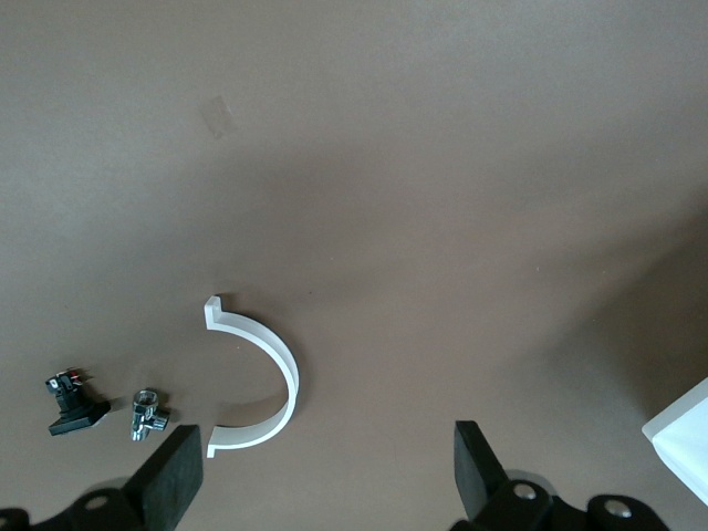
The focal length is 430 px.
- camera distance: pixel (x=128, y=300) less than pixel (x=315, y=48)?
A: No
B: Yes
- A
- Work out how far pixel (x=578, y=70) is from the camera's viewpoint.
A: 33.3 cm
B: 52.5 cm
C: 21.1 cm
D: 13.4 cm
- A
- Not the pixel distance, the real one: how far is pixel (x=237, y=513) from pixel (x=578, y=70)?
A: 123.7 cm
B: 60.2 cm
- B
